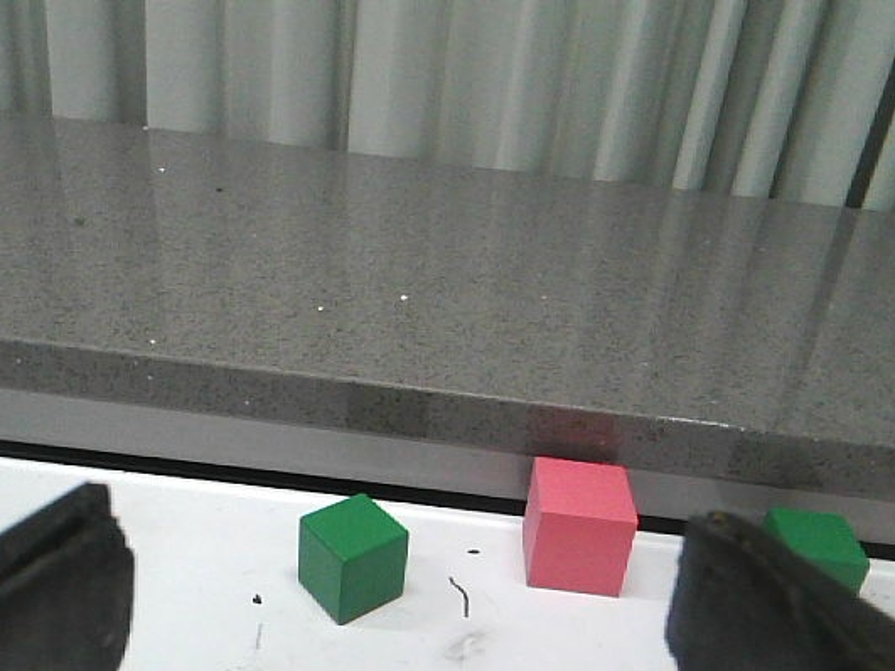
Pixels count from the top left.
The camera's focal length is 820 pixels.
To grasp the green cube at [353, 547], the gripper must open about 7.5 cm.
